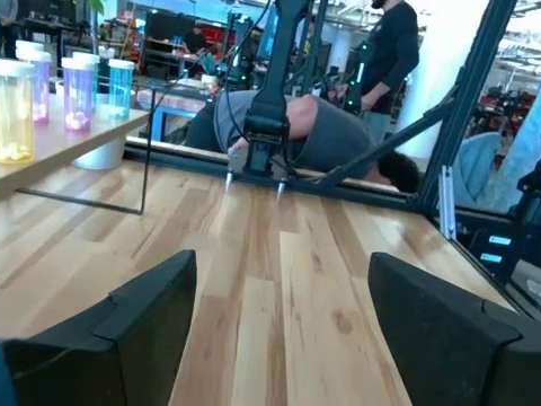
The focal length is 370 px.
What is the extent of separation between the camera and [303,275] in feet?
1.506

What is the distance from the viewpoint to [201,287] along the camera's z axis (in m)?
0.395

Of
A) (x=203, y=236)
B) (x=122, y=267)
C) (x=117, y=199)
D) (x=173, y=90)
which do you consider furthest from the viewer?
(x=173, y=90)

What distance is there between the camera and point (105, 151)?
2.126 ft

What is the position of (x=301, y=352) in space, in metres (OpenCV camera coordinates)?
(0.028, 0.138, 0.336)

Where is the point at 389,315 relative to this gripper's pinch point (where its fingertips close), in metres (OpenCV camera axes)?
(0.025, 0.009, -0.014)

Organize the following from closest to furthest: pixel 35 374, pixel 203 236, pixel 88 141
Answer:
pixel 35 374 < pixel 88 141 < pixel 203 236

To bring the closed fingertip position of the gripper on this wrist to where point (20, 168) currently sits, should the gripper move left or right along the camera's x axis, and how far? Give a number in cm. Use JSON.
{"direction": "left", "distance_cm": 16.5}

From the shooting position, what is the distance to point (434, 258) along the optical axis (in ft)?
1.926

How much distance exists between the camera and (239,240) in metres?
0.511

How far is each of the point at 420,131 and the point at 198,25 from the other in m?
3.738

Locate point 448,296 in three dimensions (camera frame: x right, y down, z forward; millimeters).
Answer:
(37, 20, 78)

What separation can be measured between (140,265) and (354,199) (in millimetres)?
490

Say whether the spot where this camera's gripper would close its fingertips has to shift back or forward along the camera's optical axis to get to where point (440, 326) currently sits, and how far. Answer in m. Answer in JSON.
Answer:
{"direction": "back", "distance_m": 0.034}

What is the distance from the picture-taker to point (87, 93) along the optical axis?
32.3 cm

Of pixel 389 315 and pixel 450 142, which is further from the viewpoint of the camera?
pixel 450 142

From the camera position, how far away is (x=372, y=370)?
1.091 feet

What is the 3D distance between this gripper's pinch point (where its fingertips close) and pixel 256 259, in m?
0.369

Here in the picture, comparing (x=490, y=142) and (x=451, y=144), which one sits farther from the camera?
(x=490, y=142)

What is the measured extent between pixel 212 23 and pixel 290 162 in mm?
3595

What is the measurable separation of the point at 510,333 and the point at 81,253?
42.8 cm

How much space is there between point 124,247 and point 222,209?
0.197m

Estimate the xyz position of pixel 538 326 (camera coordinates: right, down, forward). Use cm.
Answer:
(4.8, 2.2, 6.6)

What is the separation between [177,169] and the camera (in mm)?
739

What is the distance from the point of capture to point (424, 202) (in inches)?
30.44

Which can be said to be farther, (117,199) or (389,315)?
(117,199)

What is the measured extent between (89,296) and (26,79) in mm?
208
